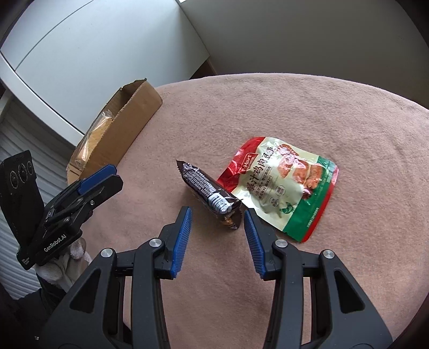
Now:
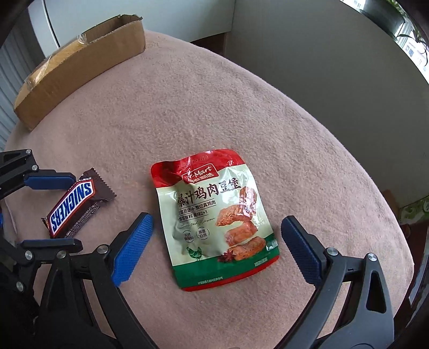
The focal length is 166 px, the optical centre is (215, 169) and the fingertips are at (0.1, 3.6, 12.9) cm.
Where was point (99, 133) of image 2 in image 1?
[169, 167]
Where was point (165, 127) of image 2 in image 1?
[219, 136]
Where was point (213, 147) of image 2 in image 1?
[258, 128]
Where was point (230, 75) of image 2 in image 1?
[238, 82]
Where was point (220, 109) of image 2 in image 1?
[247, 106]
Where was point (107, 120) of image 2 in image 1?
[170, 156]
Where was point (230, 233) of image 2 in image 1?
[295, 175]
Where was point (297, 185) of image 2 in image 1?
[326, 120]
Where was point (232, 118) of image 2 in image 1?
[258, 106]
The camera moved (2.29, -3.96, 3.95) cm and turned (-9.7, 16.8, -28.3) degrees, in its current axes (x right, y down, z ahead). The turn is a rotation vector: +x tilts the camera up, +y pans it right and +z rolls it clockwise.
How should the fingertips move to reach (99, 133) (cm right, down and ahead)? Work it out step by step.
Match in image 1: (169, 167)
Lens distortion: too large to triangulate
Depth by eye: about 13.8 cm
Right of the camera: about -11.9 cm
Down from the camera: about -3.7 cm
Offset = (right, down, depth) - fingertips = (-11.9, -3.7, 13.8) - (0.1, 3.6, 12.9) = (-12.0, -7.3, 0.9) cm
Would closing now pinch that exact spot? no
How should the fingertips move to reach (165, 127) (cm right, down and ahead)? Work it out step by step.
Match in image 1: (219, 136)
Lens distortion: too large to triangulate
Depth by eye: about 14.3 cm
Right of the camera: about -4.5 cm
Down from the camera: about -3.8 cm
Offset = (right, down, depth) - fingertips = (-4.5, -3.8, 14.3) - (0.1, 3.6, 12.9) = (-4.6, -7.4, 1.4) cm
Would closing now pinch that exact spot? no
